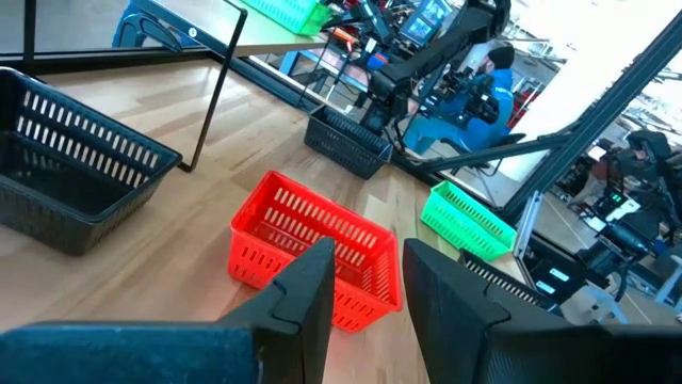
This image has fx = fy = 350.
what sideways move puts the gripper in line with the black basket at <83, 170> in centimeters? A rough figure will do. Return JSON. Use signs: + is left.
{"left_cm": 24}
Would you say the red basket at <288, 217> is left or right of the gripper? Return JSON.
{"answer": "left"}
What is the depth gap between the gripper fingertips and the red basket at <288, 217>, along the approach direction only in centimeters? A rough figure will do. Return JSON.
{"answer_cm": 25}
